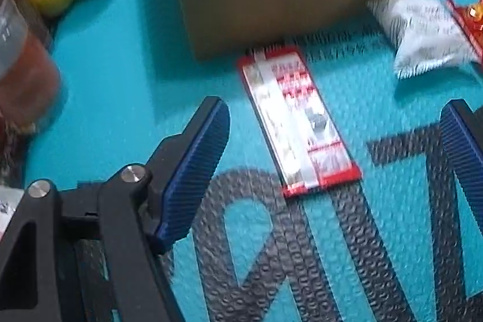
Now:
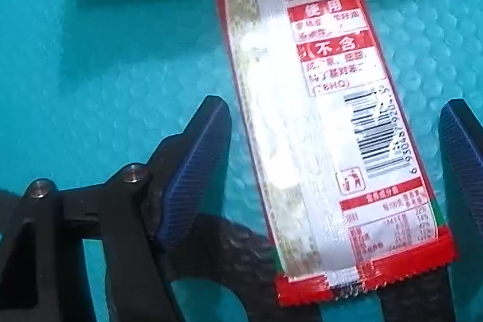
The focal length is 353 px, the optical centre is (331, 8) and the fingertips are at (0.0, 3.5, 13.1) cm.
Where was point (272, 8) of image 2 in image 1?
[268, 77]
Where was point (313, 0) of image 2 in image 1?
[287, 74]
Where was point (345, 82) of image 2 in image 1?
[304, 106]
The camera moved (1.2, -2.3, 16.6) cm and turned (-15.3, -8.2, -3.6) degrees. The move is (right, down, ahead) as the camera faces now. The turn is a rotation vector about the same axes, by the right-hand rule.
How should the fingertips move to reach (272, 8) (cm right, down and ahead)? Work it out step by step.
In image 1: (268, 77)
Lens distortion: small
With the camera's turn undone = (268, 77) rotated by (15.3, 8.2, 3.6) degrees = (319, -21)
Disparity in x = 319 − 272 = 47 px
Pixels from centre = 319 − 331 = -12 px
Depth = (focal length × move right − pixels from centre × move ahead) ÷ disparity = (353 × 1.2 − (-12) × 16.6) ÷ 47 = (423.6 − (-199.2)) ÷ 47 = 622.8 ÷ 47 = 13.3 cm
Right of the camera = (x − centre x) × depth ÷ focal length = (272 − 331) × 13.3 ÷ 353 = -2.2 cm
Down from the camera = (y − centre y) × depth ÷ focal length = (8 − 8) × 13.3 ÷ 353 = 0.0 cm
Offset = (right, down, depth) − fingertips = (-2.2, 0.0, 13.3) − (0.0, 3.5, 13.1) = (-2.2, -3.5, 0.2) cm
Between the fingers? no
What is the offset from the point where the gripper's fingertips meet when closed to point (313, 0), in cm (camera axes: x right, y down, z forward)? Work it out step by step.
In image 1: (287, 74)
Lens distortion: small
With the camera's turn undone = (287, 74) rotated by (15.3, 8.2, 3.6) degrees = (337, -23)
Disparity in x = 337 − 313 = 24 px
Pixels from centre = 337 − 331 = 6 px
Depth = (focal length × move right − pixels from centre × move ahead) ÷ disparity = (353 × 1.2 − 6 × 16.6) ÷ 24 = (423.6 − 99.6) ÷ 24 = 324 ÷ 24 = 13.5 cm
Right of the camera = (x − centre x) × depth ÷ focal length = (313 − 331) × 13.5 ÷ 353 = -0.7 cm
Down from the camera = (y − centre y) × depth ÷ focal length = (0 − 8) × 13.5 ÷ 353 = -0.3 cm
Offset = (right, down, depth) − fingertips = (-0.7, -0.3, 13.5) − (0.0, 3.5, 13.1) = (-0.7, -3.8, 0.4) cm
Between the fingers? no
